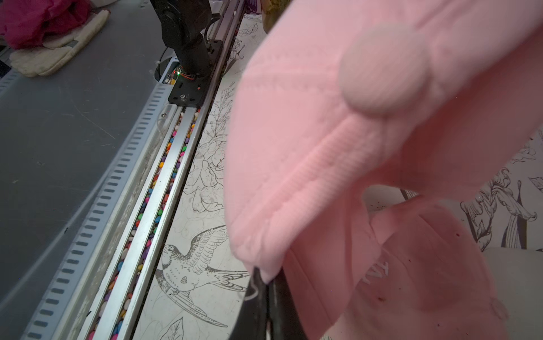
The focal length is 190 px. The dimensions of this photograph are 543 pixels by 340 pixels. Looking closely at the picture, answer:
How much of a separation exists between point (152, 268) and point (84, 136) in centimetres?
28.2

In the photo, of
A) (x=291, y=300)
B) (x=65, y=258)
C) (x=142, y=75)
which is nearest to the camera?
(x=291, y=300)

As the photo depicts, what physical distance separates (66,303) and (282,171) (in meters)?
0.358

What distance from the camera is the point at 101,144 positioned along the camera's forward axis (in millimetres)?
354

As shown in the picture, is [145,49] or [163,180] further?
[145,49]

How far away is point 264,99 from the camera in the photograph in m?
0.072

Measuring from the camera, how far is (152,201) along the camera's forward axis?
1.001 ft

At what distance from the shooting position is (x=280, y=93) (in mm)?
67

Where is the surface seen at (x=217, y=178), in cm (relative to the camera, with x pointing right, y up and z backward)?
(-8.3, -1.7, -32.0)

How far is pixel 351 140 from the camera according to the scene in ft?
0.184

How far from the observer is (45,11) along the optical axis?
423 mm

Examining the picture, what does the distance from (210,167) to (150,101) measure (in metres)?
0.206

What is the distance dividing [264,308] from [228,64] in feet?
1.551

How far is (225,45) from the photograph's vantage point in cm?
47.4

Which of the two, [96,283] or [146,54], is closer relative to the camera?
[96,283]

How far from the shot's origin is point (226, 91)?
1.335 ft

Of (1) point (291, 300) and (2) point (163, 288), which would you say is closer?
(1) point (291, 300)

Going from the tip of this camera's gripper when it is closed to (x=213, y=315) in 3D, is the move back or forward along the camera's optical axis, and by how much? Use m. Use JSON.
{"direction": "forward", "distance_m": 0.142}

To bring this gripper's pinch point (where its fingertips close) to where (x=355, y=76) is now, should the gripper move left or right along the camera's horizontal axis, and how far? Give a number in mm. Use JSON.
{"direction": "right", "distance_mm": 22}

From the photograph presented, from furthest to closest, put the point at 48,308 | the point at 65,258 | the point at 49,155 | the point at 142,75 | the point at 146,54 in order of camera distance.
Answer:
1. the point at 146,54
2. the point at 142,75
3. the point at 49,155
4. the point at 65,258
5. the point at 48,308

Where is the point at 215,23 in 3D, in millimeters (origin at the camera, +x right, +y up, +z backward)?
(-140, 361, -517)

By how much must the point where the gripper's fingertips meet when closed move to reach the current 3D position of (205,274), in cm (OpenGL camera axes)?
(-8.3, -8.4, -16.2)

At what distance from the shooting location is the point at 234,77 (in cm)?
42.5

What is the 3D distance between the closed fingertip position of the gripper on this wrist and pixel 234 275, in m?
0.186

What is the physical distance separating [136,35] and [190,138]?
36.8cm

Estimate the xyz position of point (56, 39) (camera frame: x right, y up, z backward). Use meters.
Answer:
(-0.518, 0.292, -0.468)

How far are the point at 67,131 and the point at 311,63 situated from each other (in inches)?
19.99
